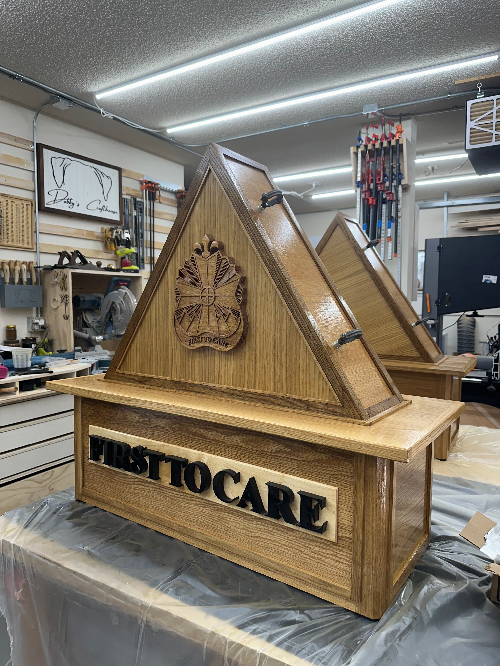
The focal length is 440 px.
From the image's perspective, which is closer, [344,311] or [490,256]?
[344,311]

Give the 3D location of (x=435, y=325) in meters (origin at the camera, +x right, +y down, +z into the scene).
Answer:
(2.04, -0.08, 4.87)

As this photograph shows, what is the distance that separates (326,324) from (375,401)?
217mm

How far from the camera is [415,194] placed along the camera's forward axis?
5.68 m

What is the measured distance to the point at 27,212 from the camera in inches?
146

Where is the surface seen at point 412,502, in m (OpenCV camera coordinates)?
(0.40, 0.41, 1.07)

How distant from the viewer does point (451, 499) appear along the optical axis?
152 cm

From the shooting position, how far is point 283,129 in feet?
14.2

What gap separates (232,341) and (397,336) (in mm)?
1185

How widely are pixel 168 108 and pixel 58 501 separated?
3.52m

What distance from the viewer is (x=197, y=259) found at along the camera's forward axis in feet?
4.03

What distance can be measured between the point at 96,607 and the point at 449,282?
3.89 m

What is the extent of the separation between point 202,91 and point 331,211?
5.73m

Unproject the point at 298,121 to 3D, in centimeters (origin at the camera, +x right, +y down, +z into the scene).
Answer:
(46, -201, 420)

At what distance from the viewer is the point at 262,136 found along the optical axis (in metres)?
4.62

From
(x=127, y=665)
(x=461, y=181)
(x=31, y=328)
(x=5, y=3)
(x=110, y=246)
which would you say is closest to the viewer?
(x=127, y=665)

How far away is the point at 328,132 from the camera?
178 inches

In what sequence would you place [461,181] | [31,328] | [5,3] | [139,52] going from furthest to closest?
[461,181] → [31,328] → [139,52] → [5,3]

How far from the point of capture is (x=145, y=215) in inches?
197

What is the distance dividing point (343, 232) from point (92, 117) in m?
3.12

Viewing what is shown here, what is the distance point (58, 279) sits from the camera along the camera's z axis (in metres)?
3.58

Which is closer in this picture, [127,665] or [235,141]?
[127,665]

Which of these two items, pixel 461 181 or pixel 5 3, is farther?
pixel 461 181
